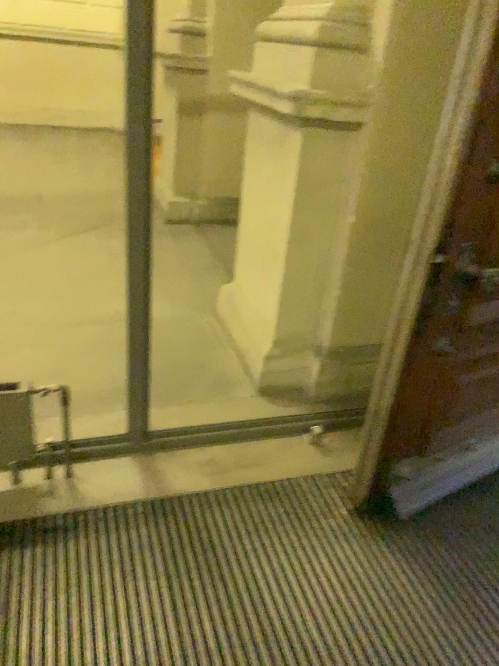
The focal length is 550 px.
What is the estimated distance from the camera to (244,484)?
206 centimetres

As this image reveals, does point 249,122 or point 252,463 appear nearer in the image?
point 252,463

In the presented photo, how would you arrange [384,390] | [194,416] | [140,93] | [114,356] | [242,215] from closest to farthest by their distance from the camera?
1. [140,93]
2. [384,390]
3. [194,416]
4. [114,356]
5. [242,215]

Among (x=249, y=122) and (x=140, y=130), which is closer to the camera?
(x=140, y=130)

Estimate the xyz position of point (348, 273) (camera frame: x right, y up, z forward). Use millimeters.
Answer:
(439, 231, 2420)

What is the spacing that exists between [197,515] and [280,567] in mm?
338

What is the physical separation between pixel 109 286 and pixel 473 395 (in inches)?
90.8

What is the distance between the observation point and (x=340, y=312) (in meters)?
2.51

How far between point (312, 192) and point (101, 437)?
1312mm

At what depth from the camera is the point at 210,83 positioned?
438 centimetres

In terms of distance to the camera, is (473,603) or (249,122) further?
(249,122)

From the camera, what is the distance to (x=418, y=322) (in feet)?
5.36

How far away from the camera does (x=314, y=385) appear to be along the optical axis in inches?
102

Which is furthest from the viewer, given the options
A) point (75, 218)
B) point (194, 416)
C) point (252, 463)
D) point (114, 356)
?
point (75, 218)

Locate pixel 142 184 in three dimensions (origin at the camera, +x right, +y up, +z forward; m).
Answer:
(-0.33, 0.45, 1.74)

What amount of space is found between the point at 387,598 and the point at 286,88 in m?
1.93

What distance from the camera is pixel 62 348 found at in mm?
2797

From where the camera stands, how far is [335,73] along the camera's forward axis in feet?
6.79

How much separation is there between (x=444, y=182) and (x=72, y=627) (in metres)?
1.55

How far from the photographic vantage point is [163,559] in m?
1.73

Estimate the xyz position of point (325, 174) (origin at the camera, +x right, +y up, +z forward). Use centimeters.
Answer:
(32, 62, 227)

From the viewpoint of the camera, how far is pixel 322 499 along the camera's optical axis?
2.02 metres

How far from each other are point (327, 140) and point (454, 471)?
1.37 m
